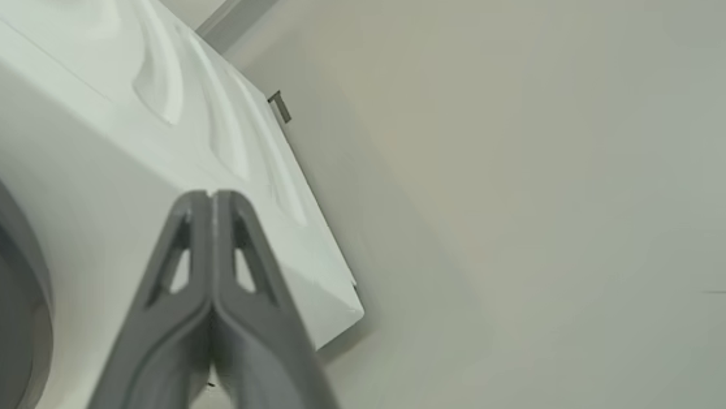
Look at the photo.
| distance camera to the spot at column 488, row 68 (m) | 0.724 |
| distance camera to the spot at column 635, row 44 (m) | 0.640 |
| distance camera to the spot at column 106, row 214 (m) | 0.424 |
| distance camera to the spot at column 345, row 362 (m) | 0.629 |
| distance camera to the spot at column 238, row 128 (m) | 0.613 |
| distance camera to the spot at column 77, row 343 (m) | 0.495 |
